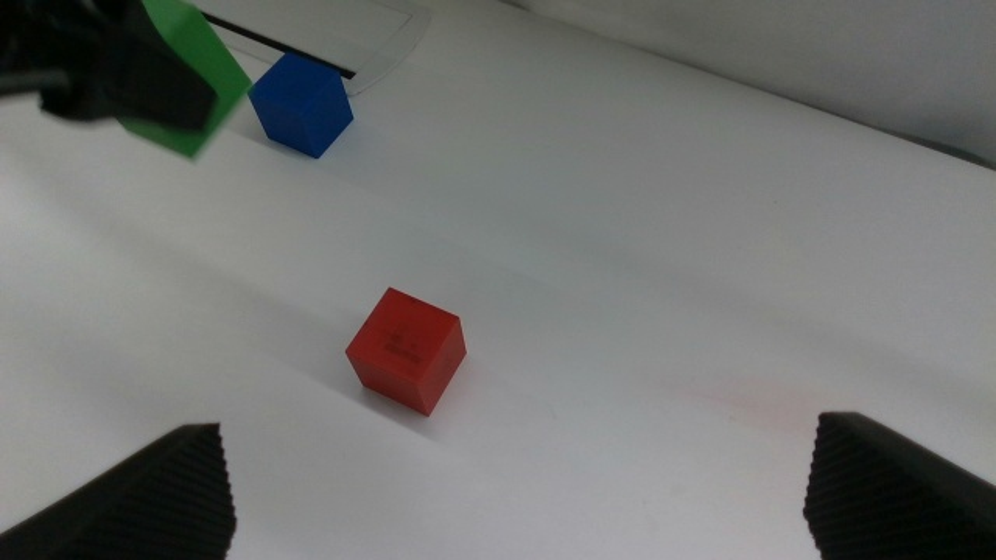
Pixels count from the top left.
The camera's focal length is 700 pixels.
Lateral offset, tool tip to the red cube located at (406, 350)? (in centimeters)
6.0 centimeters to the left
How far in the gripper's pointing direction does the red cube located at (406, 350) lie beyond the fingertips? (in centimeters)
25.9 centimeters
